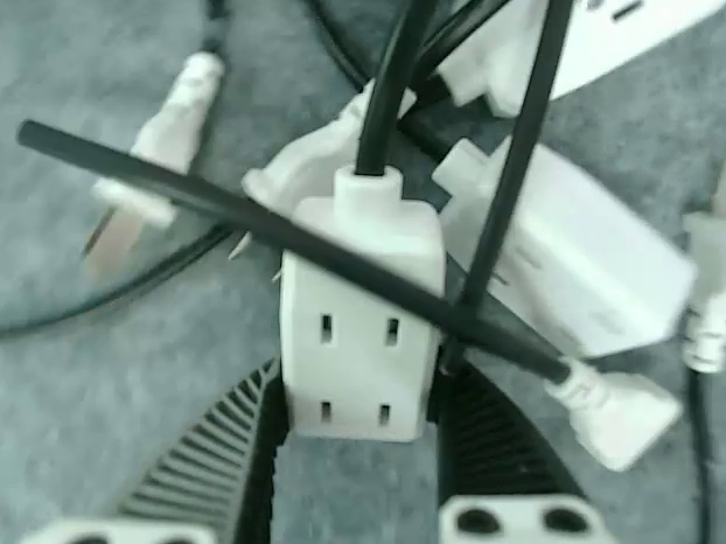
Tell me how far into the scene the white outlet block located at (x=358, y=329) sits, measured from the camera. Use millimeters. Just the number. 97
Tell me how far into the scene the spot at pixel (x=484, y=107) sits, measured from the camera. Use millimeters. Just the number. 122
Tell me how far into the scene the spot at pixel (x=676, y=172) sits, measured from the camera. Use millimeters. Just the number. 124
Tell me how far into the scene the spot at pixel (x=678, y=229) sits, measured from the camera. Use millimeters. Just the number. 128
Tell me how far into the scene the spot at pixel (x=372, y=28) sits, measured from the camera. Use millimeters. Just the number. 114
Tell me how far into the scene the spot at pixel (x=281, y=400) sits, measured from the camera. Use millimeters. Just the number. 105
